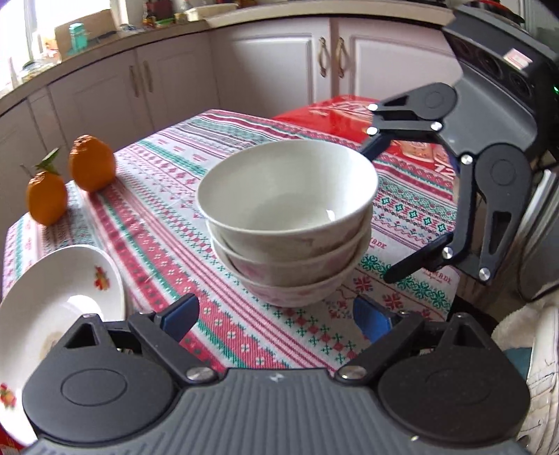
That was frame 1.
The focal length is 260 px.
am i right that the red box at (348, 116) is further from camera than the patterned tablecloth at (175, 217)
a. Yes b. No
a.
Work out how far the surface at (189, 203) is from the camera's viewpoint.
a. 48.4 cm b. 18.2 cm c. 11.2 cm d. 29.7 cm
d.
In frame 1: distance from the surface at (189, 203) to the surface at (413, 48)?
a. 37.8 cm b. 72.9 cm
b.
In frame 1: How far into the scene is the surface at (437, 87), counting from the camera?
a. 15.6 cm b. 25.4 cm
a.
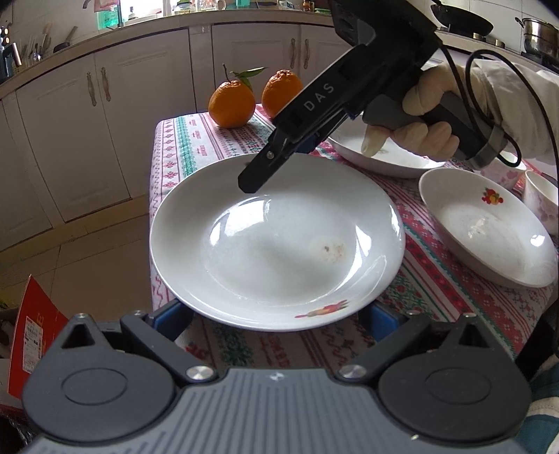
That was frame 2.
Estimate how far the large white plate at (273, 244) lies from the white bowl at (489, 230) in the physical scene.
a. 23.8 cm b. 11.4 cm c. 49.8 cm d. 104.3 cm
a.
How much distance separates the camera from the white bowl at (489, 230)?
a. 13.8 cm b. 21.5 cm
b.
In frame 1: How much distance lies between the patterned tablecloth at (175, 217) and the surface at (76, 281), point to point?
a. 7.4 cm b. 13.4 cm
b.
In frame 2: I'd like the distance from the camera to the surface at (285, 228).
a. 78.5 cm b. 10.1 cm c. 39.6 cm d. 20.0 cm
d.
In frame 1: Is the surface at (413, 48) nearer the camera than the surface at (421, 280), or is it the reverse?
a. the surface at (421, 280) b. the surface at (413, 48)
a.
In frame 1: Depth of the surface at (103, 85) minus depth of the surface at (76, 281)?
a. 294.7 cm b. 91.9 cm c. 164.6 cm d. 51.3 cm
d.
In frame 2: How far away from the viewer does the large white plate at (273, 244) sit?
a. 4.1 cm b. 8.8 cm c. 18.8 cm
c.
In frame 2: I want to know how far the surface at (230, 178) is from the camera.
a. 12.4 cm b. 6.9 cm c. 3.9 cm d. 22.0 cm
d.
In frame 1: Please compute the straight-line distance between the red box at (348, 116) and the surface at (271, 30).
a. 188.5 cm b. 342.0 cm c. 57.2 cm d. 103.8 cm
c.
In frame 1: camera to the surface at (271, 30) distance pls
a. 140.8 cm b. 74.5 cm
b.
